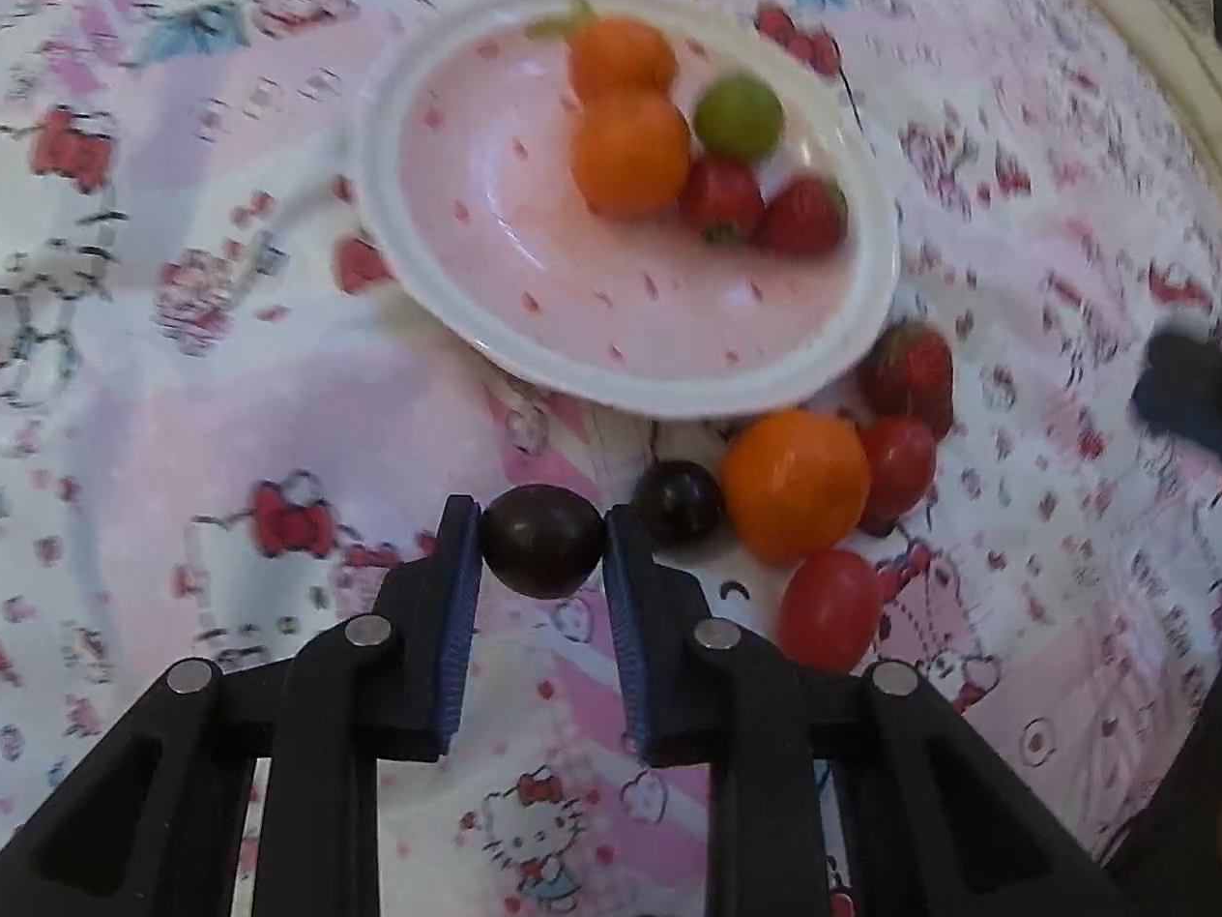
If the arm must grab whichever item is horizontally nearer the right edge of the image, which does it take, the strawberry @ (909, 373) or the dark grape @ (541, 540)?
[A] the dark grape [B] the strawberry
[B]
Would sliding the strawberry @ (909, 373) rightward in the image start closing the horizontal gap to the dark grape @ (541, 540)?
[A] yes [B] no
[B]
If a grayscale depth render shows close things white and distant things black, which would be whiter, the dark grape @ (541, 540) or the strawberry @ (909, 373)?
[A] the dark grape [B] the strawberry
[A]
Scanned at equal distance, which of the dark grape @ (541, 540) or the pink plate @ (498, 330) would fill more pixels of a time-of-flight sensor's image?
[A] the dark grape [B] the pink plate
[B]
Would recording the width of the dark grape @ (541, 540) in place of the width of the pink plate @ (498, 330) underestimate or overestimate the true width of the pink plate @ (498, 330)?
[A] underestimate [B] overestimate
[A]
